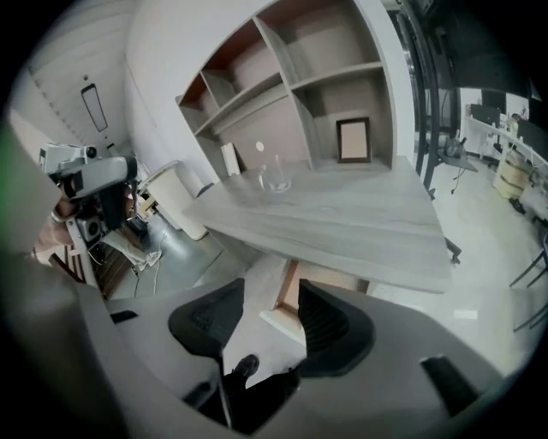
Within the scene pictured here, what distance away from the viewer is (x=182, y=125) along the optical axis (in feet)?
2.572

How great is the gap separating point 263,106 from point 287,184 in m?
0.393

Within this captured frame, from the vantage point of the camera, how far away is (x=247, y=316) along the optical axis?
799 millimetres

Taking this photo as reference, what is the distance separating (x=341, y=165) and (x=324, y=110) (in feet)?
0.715

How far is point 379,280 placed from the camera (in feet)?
0.441

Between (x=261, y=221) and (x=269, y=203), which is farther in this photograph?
(x=269, y=203)

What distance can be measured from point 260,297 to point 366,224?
37.07 inches

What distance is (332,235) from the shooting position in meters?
0.216

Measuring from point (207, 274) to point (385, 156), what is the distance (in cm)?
123.7

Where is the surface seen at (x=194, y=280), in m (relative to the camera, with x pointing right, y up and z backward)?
(-0.620, -0.485, -0.840)

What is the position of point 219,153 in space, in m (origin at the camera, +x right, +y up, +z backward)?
(-0.375, 0.428, -0.776)

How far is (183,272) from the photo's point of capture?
94.5 cm

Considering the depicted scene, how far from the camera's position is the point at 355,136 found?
13.93 inches

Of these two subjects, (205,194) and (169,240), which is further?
(169,240)

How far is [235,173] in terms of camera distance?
2.670 feet

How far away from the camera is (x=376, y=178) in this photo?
0.931 ft

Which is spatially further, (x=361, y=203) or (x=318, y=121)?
(x=318, y=121)
